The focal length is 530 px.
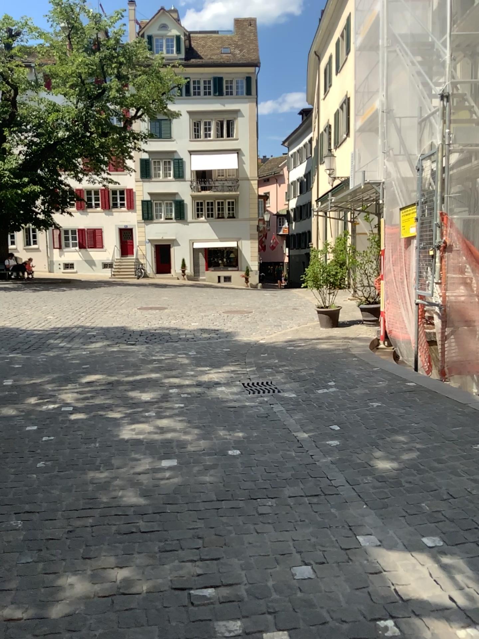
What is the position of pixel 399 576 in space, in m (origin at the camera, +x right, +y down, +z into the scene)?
(0.70, 1.15, 2.35)

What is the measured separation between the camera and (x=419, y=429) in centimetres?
422

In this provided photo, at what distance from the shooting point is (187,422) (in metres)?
4.55

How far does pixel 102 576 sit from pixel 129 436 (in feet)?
6.06

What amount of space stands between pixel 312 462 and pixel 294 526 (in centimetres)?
93

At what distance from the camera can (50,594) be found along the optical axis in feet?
7.30

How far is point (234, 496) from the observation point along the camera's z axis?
314cm

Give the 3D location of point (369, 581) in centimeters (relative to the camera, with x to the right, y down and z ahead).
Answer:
(56, 115, 231)

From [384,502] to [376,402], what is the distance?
1970mm

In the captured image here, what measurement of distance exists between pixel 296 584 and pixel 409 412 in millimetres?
2673

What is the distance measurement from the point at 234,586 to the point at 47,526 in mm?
1111

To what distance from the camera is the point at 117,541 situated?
263cm

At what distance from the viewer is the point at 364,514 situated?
2932mm

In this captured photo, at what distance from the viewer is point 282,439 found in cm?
416

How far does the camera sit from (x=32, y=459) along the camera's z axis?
12.1 ft

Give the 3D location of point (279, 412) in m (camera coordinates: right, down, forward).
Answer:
(0.36, 0.86, 4.85)

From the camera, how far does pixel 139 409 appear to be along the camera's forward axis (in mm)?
4879
